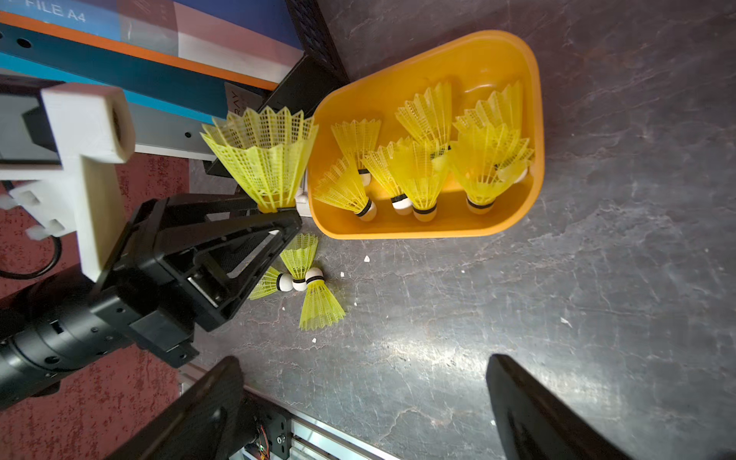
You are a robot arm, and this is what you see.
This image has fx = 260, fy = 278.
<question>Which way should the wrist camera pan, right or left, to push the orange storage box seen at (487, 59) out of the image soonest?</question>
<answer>Left.</answer>
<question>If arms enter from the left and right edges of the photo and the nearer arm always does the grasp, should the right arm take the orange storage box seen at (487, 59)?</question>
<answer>Yes.</answer>
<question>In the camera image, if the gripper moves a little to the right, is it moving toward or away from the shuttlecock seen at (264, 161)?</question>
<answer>Away from.</answer>
